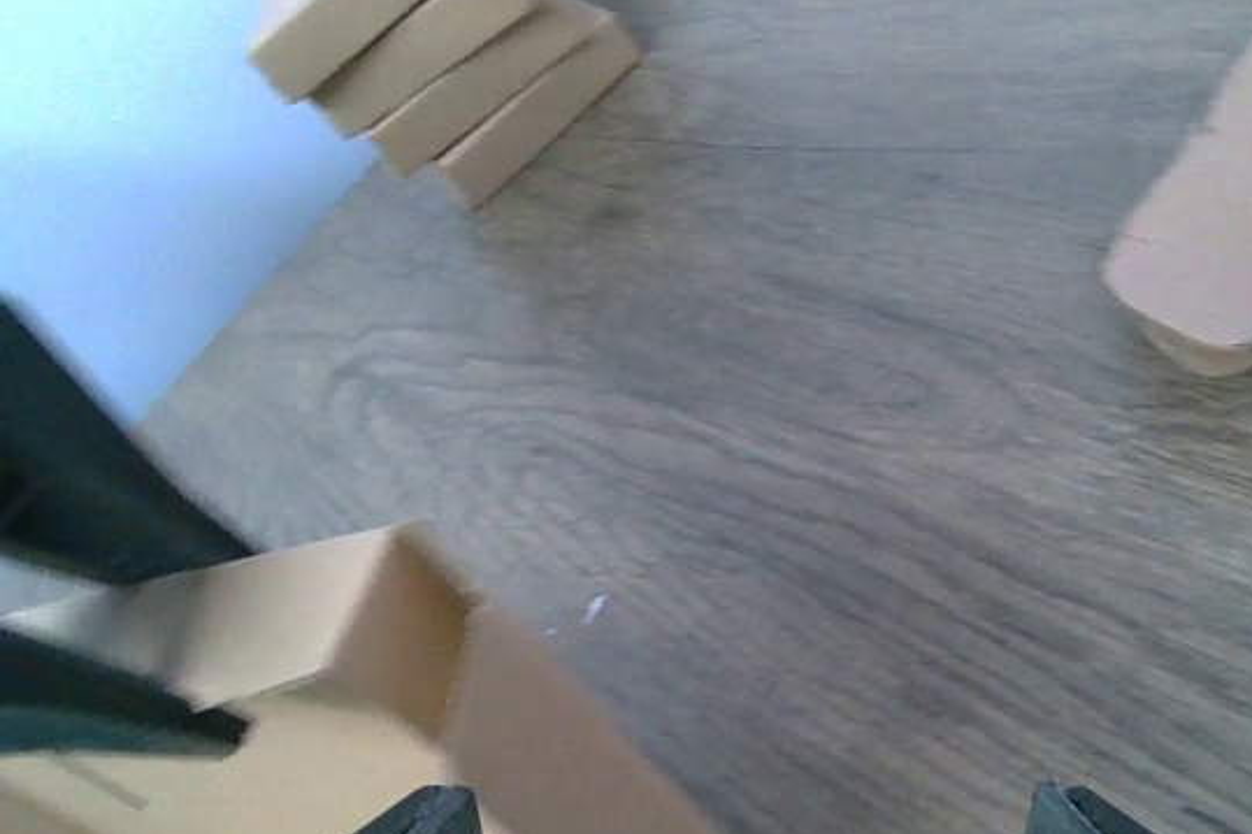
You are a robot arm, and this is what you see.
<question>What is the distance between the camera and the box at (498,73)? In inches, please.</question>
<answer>19.5 in</answer>
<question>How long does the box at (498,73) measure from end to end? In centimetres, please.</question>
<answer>14.2 cm</answer>
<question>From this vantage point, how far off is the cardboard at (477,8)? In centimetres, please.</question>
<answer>46.4 cm</answer>
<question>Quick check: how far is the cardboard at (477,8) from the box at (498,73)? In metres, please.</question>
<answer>0.037 m</answer>
